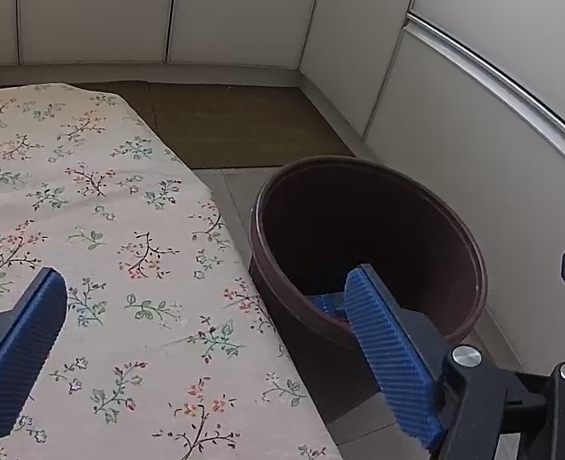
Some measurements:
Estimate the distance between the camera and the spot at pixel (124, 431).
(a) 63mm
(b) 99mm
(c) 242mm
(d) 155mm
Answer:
c
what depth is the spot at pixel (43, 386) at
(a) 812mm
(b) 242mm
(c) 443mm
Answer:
b
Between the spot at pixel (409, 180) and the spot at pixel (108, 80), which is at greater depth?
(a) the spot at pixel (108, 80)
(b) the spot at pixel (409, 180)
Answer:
a
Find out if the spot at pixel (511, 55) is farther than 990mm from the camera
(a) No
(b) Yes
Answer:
a
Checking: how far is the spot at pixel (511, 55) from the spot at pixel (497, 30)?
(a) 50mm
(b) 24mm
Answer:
a
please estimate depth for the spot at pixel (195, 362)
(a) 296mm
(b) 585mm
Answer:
a
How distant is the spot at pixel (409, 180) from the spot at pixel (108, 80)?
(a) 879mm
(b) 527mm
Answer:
a
